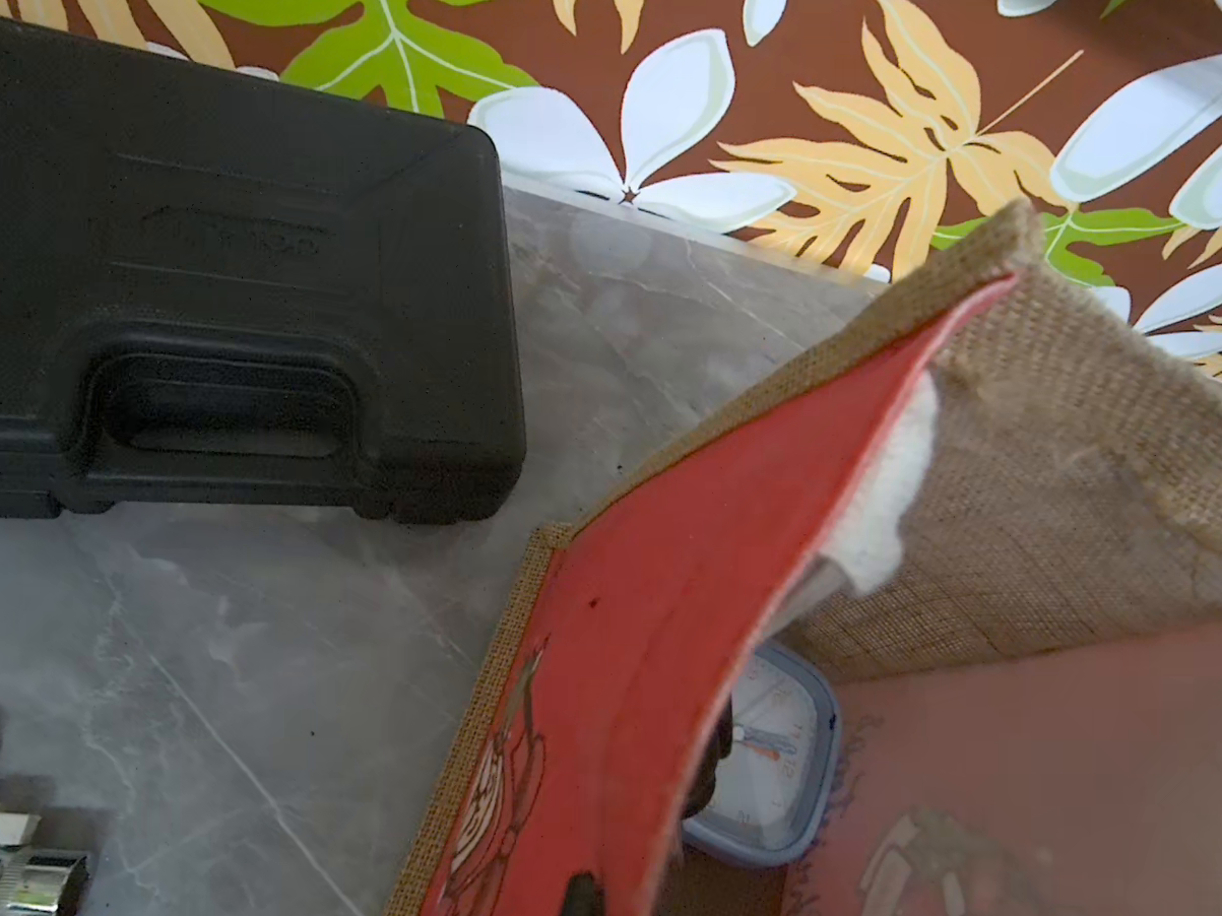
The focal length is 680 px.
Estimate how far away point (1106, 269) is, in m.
0.565
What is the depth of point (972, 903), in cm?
23.2
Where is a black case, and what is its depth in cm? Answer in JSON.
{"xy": [178, 290], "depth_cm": 26.1}
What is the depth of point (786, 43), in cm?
39.7
